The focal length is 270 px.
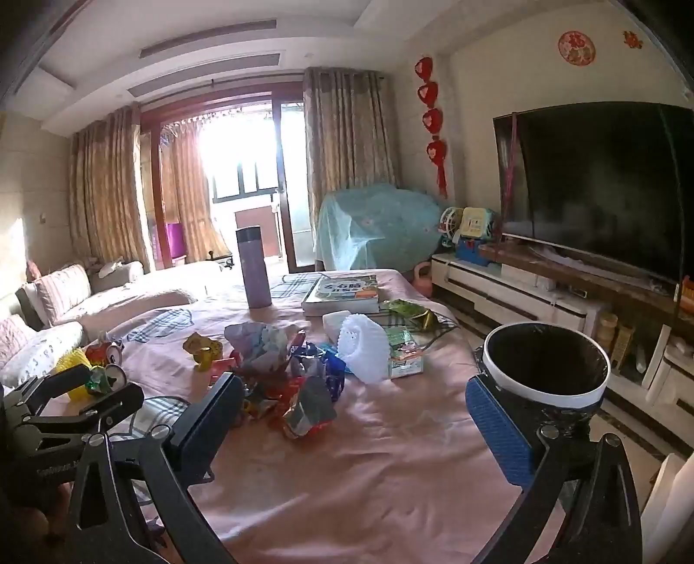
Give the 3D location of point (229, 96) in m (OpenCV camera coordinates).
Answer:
(-1.229, -2.015, 1.886)

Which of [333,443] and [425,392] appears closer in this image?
[333,443]

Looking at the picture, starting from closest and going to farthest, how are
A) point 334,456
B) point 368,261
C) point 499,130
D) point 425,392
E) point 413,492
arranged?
1. point 413,492
2. point 334,456
3. point 425,392
4. point 499,130
5. point 368,261

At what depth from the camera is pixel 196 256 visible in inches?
134.45

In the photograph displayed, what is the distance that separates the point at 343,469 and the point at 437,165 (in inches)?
83.23

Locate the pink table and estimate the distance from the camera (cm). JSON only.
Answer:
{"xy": [391, 456], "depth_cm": 22.0}

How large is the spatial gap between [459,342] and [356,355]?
0.593ft

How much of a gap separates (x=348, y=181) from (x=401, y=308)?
232.1cm

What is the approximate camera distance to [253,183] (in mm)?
3524

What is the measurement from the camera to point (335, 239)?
2177 mm

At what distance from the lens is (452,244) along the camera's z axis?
174.5cm

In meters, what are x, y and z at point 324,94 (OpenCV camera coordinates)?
(-0.281, -2.026, 2.085)

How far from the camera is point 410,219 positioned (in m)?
1.827

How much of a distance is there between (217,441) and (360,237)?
183.2 centimetres

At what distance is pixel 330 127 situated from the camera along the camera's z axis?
2239mm

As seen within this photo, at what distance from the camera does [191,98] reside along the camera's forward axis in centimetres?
173.8

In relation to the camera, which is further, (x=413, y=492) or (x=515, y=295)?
(x=515, y=295)

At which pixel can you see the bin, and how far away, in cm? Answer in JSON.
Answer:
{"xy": [547, 369], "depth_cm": 35.7}

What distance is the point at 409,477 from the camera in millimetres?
195
